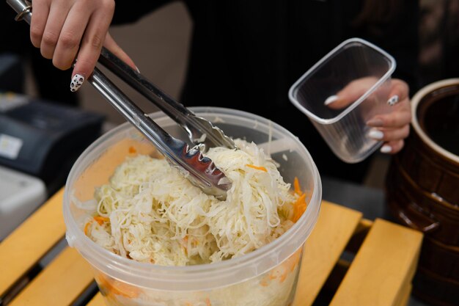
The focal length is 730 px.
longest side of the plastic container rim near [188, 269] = 20.1 cm
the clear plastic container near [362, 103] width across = 10.8 cm
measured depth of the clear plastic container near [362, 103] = 73.7 cm
